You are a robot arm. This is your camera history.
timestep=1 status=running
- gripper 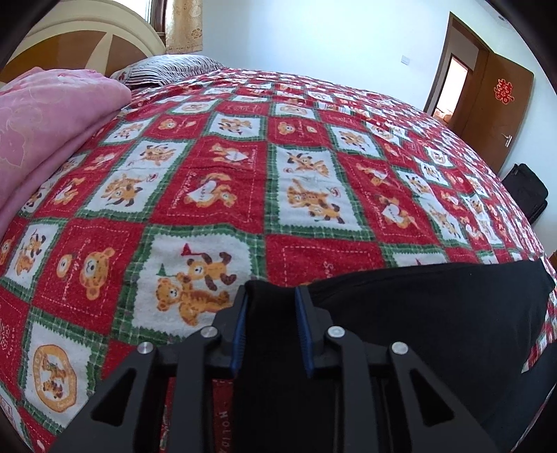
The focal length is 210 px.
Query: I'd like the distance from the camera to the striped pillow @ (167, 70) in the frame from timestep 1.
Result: Around 55.5 centimetres.
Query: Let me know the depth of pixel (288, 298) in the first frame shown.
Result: Depth: 11.1 centimetres.
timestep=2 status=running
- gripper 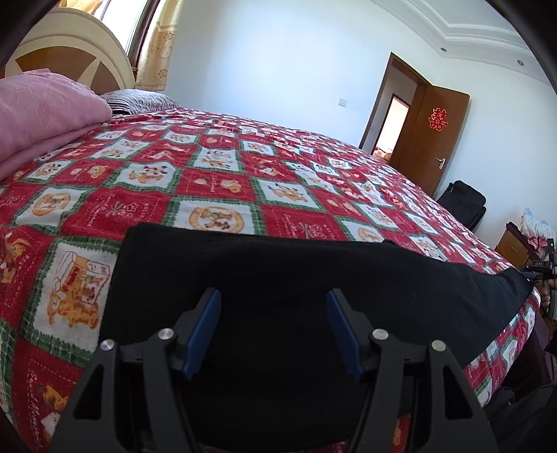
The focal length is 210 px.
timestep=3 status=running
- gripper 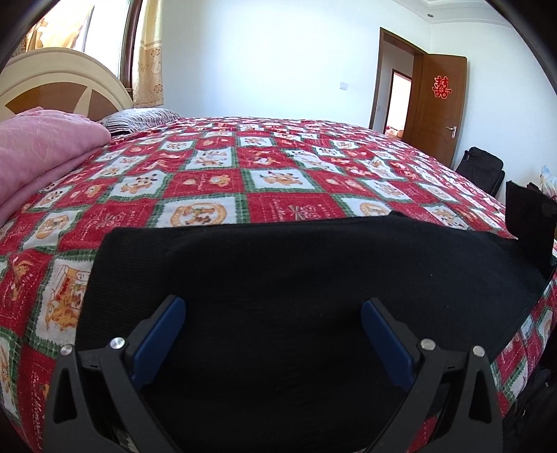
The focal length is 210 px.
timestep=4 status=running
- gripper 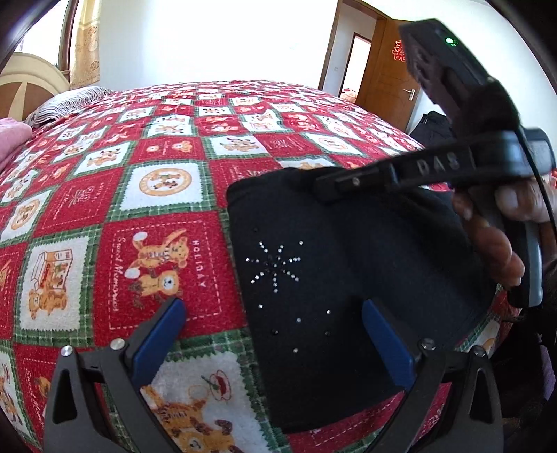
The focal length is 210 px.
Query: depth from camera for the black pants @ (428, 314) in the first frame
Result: It's 11.6 centimetres away.
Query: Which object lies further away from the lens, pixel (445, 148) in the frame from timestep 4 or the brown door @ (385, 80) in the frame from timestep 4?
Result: Probably the brown door @ (385, 80) in the frame from timestep 4.
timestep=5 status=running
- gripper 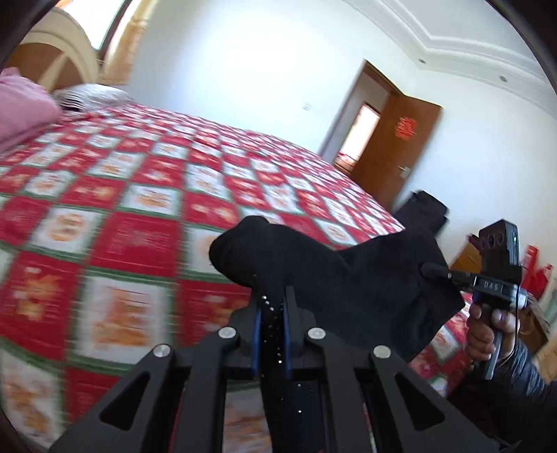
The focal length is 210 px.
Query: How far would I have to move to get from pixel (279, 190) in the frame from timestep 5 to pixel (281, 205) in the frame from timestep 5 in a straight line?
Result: ~9.4 centimetres
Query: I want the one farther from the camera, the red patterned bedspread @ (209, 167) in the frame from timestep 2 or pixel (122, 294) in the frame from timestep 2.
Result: The farther one is the red patterned bedspread @ (209, 167) in the frame from timestep 2.
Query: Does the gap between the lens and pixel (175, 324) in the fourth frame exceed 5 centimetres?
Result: Yes
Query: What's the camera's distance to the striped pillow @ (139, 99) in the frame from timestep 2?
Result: Roughly 73.3 centimetres.
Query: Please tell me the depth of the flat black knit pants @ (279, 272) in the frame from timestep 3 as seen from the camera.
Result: Its depth is about 11.9 centimetres.
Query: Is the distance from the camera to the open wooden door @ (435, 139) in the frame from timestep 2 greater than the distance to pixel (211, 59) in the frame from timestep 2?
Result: Yes
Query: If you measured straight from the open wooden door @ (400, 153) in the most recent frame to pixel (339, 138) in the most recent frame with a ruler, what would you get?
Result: That's roughly 219.6 centimetres.
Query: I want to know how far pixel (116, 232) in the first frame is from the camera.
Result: It's about 13.8 centimetres away.
